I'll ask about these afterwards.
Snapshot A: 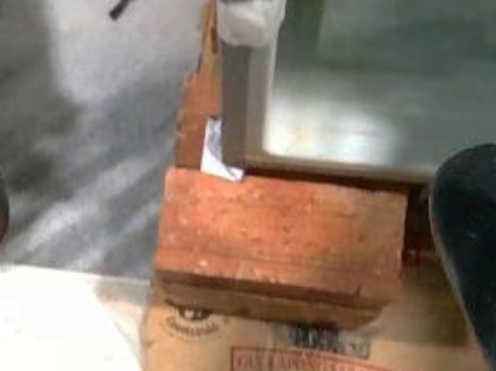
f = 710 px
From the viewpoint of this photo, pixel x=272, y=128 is 0.56 meters away.
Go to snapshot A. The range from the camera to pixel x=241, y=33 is 0.38 meters.
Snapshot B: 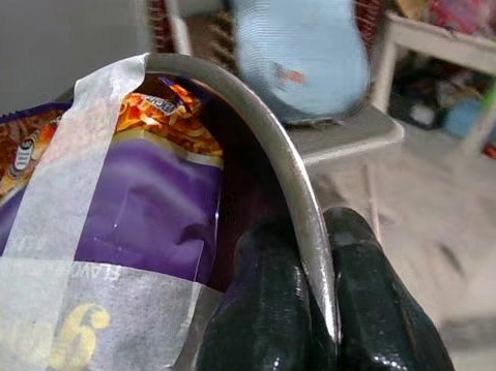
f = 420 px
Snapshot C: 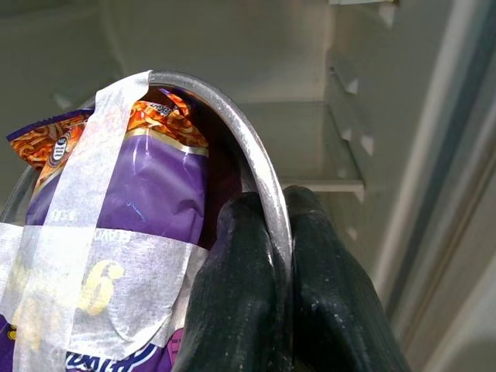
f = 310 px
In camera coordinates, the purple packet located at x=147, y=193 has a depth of 0.10 meters.
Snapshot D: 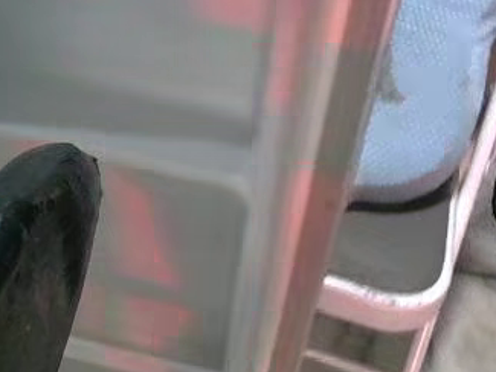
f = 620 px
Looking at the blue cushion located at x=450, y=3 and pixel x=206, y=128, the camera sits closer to pixel x=206, y=128.
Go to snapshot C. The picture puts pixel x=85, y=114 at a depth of 0.14 meters.
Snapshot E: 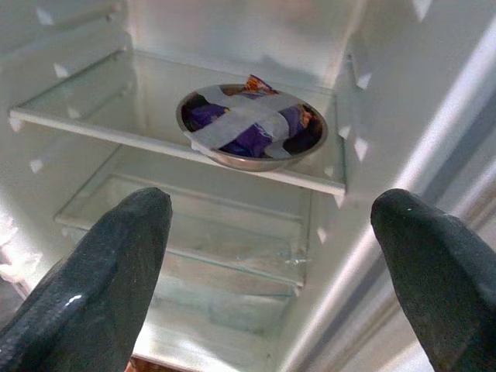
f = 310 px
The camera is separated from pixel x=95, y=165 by 0.53 meters.
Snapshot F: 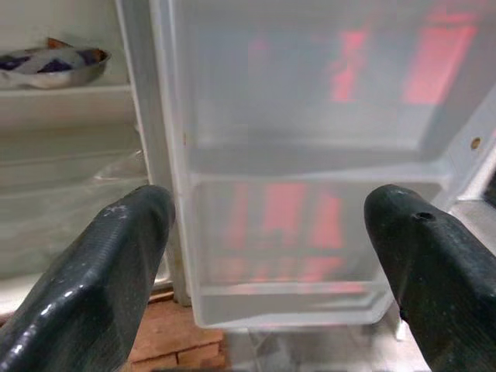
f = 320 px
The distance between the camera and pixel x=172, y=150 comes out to 0.35 meters.
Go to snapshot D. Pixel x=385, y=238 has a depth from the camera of 0.63 meters.
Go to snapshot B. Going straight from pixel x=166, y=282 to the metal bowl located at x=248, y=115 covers 0.05 meters.
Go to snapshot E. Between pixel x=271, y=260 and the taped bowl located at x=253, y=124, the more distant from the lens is pixel x=271, y=260.
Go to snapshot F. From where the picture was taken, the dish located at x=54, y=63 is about 0.46 meters away.
